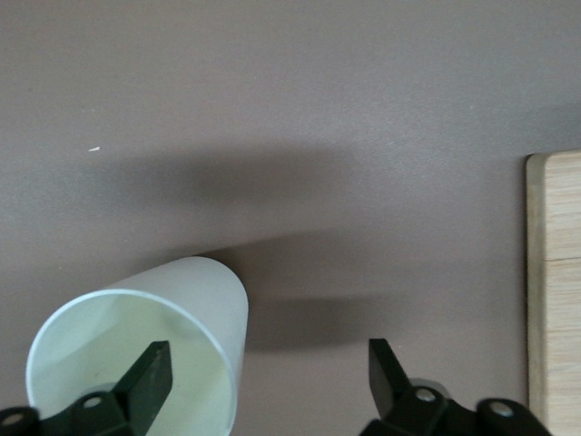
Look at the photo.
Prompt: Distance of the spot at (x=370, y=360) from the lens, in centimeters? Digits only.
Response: 14.4

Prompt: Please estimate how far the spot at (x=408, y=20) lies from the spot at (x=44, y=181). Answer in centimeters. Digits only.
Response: 21.3

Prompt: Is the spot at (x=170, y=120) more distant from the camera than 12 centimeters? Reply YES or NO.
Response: YES

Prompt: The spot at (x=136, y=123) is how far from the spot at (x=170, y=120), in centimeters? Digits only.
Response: 1.9

